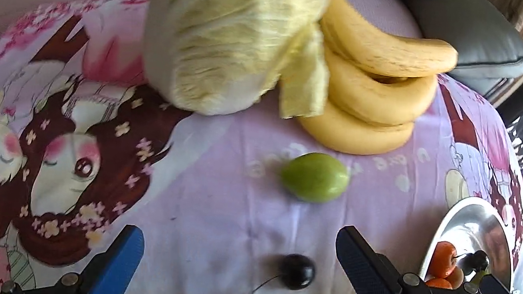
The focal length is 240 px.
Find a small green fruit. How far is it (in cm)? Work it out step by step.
Pixel: (314, 177)
Opposite edges: (314, 152), (314, 202)
Span in the image = 202 - 152 = 50 px
Real span ≈ 3.7 cm
Depth = focal length × real span / span in the image = 240 × 3.7 / 50 = 17.8 cm
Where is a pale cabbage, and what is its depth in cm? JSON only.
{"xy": [236, 22], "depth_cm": 10.3}
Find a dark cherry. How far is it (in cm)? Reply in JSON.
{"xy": [298, 271], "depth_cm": 15.4}
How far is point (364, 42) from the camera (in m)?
0.144
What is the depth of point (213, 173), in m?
0.192
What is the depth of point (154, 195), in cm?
18.1
